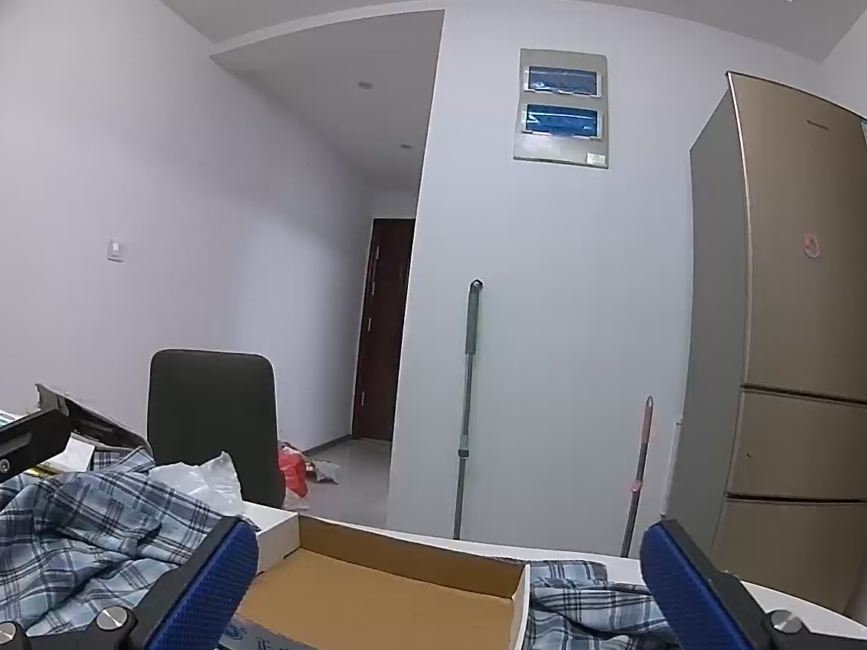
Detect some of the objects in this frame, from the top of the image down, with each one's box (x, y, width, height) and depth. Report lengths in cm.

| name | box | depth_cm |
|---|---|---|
| dark gray chair | [147, 349, 138, 158] | 106.7 |
| red plastic bag | [278, 445, 30, 53] | 248.6 |
| clear plastic bag | [149, 452, 95, 64] | 51.7 |

